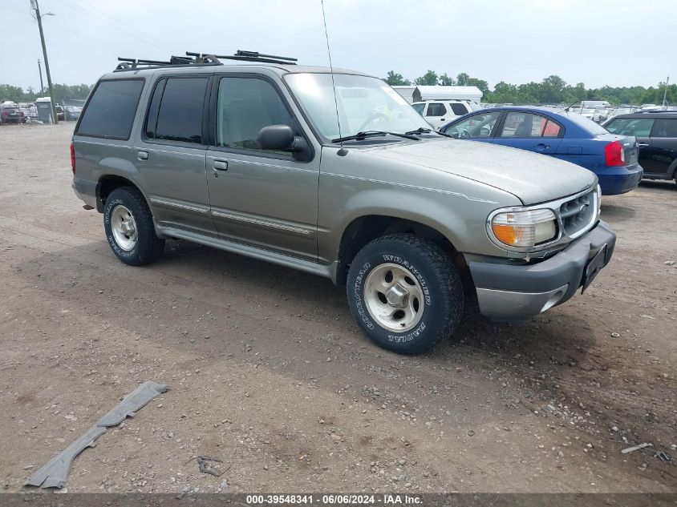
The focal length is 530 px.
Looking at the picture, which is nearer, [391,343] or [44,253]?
[391,343]

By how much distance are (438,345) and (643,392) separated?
1.33 m

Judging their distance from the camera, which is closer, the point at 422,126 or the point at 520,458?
the point at 520,458

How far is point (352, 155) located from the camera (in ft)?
12.4

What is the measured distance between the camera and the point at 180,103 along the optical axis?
4.89 m

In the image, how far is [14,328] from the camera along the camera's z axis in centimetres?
431

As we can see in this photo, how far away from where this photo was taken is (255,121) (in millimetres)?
4351

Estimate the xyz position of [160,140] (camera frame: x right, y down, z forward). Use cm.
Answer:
(-168, -107, 503)

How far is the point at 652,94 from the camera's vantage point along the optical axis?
62.3 metres

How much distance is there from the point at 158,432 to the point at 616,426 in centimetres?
257

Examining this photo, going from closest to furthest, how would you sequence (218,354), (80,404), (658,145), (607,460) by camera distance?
(607,460) < (80,404) < (218,354) < (658,145)

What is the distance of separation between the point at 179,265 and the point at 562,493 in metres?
4.42

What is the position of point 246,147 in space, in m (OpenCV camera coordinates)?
(-0.75, -0.87, 4.39)

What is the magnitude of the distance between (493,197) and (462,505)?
5.66 feet

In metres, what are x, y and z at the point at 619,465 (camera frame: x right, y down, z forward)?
(1.43, 1.08, 2.71)

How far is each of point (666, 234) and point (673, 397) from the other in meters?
4.51

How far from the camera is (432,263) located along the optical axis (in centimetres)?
349

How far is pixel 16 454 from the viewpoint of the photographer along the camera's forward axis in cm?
280

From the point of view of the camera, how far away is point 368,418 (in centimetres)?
310

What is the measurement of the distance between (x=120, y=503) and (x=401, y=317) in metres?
2.20

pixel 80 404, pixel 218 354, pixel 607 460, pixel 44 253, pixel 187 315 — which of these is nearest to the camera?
pixel 607 460

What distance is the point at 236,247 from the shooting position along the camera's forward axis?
4718mm

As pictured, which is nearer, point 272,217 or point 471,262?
point 471,262
